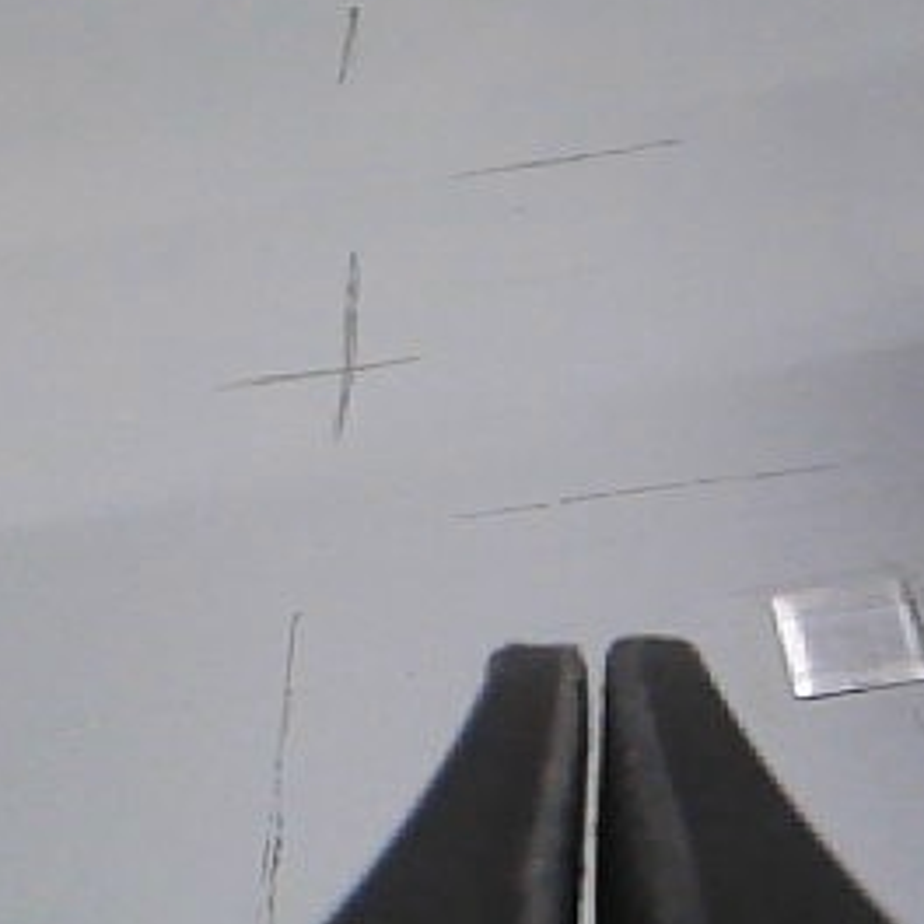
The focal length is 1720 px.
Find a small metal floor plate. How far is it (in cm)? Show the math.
Position in the image: (852, 631)
Endpoints: (781, 648), (923, 627)
Apparent size = √((923 - 781)² + (648 - 627)²) = 144 px
Real size ≈ 11.8 cm
Distance from the camera = focal length × real size / apparent size = 1720 × 11.8 / 144 = 140.9 cm
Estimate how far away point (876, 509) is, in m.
1.559
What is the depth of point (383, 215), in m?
2.165
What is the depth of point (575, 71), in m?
2.437
